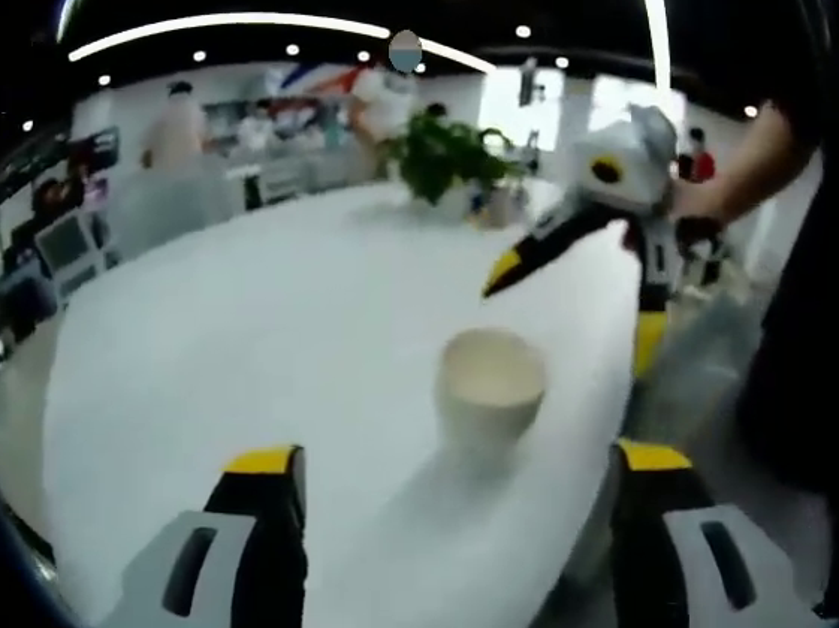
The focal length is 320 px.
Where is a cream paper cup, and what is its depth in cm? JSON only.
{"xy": [491, 382], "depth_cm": 19.6}
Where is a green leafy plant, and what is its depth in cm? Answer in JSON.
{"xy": [440, 154], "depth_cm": 69.6}
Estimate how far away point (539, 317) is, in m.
0.463
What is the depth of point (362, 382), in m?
0.328
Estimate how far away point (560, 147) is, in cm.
463.0
